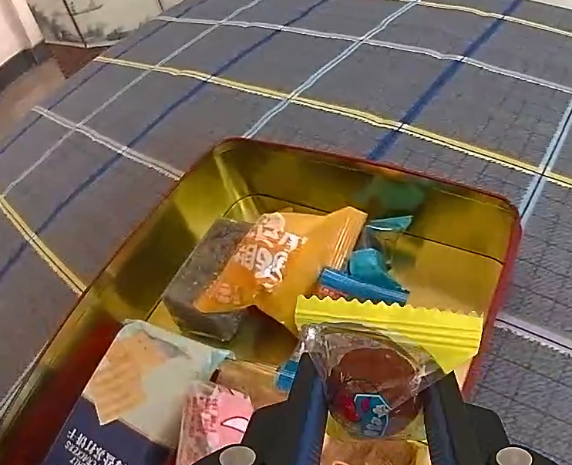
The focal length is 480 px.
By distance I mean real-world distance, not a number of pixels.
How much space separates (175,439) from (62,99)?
476 mm

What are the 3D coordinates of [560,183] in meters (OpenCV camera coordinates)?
(0.167, -0.032, 0.255)

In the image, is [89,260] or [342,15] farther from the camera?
[342,15]

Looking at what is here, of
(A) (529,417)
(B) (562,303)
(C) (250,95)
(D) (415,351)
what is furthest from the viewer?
(C) (250,95)

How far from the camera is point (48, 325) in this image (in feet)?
0.932

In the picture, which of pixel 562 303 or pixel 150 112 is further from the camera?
pixel 150 112

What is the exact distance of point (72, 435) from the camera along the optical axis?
0.192m

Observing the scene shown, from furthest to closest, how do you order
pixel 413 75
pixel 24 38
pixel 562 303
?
pixel 24 38 → pixel 413 75 → pixel 562 303

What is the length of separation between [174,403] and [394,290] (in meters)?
0.112

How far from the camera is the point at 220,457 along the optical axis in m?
0.079

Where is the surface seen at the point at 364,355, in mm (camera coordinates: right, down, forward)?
(17, 27, 101)

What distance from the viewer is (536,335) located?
199mm

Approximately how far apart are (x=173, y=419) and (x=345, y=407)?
11.6 cm

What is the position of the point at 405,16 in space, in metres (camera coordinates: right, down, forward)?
(0.116, -0.226, 0.447)

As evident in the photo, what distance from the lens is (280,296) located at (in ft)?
0.680

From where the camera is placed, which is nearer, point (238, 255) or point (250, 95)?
point (238, 255)

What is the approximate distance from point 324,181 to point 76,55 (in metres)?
1.876

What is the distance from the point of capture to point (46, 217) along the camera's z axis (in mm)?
363

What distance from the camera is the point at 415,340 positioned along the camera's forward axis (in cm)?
9.9

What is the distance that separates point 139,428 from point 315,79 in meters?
0.308

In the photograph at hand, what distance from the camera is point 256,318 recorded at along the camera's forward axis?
0.245m

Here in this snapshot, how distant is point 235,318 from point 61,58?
6.795ft

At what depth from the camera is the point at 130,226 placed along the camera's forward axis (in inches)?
12.79
